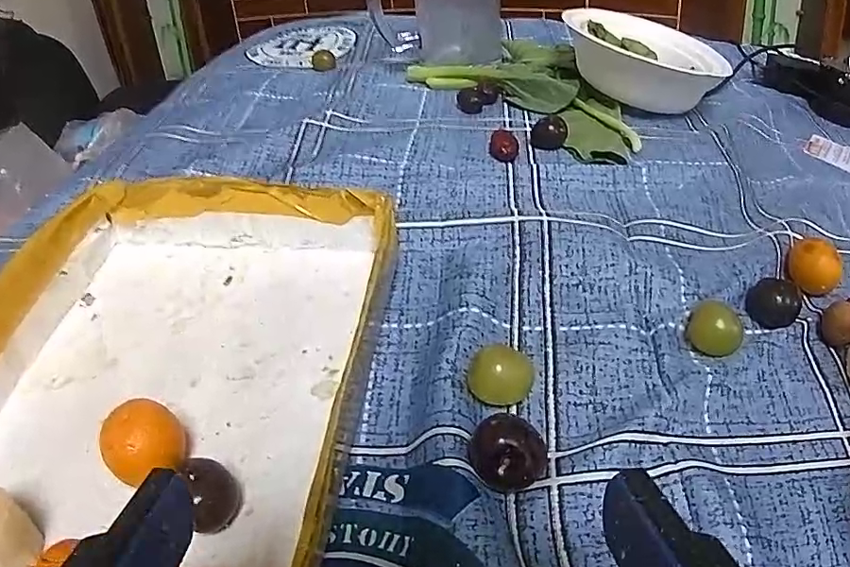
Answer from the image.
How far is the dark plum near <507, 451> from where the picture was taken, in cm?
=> Around 19.1 centimeters.
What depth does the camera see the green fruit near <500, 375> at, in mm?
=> Around 221 millimeters.
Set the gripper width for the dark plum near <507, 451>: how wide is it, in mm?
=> Around 25 millimeters.
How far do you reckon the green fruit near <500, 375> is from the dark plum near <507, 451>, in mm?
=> Around 38 millimeters.
